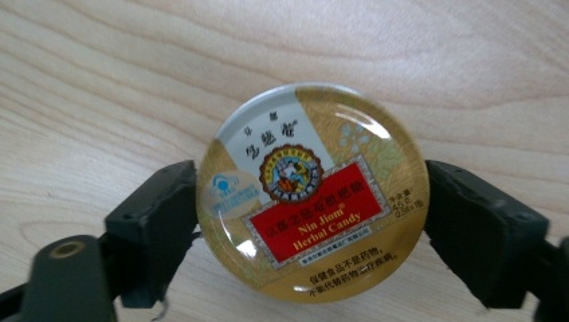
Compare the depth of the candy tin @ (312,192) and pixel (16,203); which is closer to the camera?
the candy tin @ (312,192)
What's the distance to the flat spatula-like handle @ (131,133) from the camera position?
not in this picture
